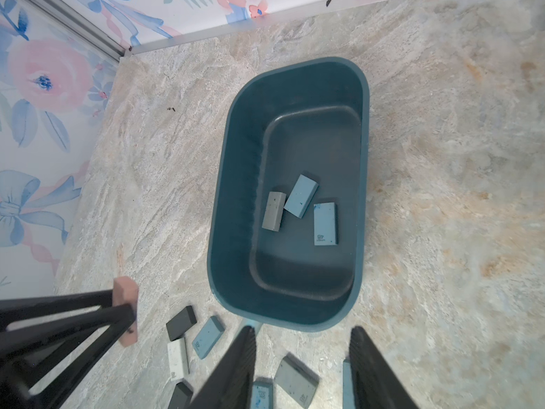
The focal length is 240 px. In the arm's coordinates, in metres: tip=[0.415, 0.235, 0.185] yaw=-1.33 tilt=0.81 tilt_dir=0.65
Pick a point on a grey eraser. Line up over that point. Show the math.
Grey eraser: pixel (276, 197)
Where the gripper would land: (368, 299)
Offset right in the image ≈ -0.100 m
Offset up in the image ≈ 0.108 m
Image right, in the arm's axes = (cos(yaw), sin(yaw)) = (cos(-1.33), sin(-1.33)) = (0.238, -0.971)
Image up, in the arm's axes = (-sin(yaw), cos(yaw)) = (0.971, 0.238)
Move = offset right × image right + offset up × image up = -0.100 × (0.238, -0.971) + 0.108 × (0.971, 0.238) = (0.081, 0.123) m
Target = tip + move = (0.415, 0.235) + (0.081, 0.123) = (0.496, 0.358) m
Length of the move = √(0.081² + 0.123²) = 0.147 m
Lined up to begin with (within 0.02 m)? 0.147 ≥ 0.02, so no
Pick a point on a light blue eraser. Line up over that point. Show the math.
Light blue eraser: pixel (325, 210)
Where the gripper would land: (368, 299)
Offset right in the image ≈ -0.039 m
Offset up in the image ≈ 0.088 m
Image right, in the arm's axes = (cos(yaw), sin(yaw)) = (cos(-1.33), sin(-1.33)) = (0.238, -0.971)
Image up, in the arm's axes = (-sin(yaw), cos(yaw)) = (0.971, 0.238)
Move = offset right × image right + offset up × image up = -0.039 × (0.238, -0.971) + 0.088 × (0.971, 0.238) = (0.076, 0.059) m
Target = tip + move = (0.415, 0.235) + (0.076, 0.059) = (0.491, 0.294) m
Length of the move = √(0.076² + 0.059²) = 0.096 m
Lined up to begin with (within 0.02 m)? 0.096 ≥ 0.02, so no
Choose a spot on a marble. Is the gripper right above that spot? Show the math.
Marble: pixel (505, 308)
Where the gripper would land: (368, 299)
Offset right in the image ≈ 0.114 m
Offset up in the image ≈ -0.001 m
Image right, in the arm's axes = (cos(yaw), sin(yaw)) = (cos(-1.33), sin(-1.33)) = (0.238, -0.971)
Image up, in the arm's axes = (-sin(yaw), cos(yaw)) = (0.971, 0.238)
Move = offset right × image right + offset up × image up = 0.114 × (0.238, -0.971) + (-0.001) × (0.971, 0.238) = (0.026, -0.111) m
Target = tip + move = (0.415, 0.235) + (0.026, -0.111) = (0.441, 0.124) m
Length of the move = √(0.026² + (-0.111)²) = 0.114 m
Lined up (within 0.02 m)? 0.114 ≥ 0.02, so no
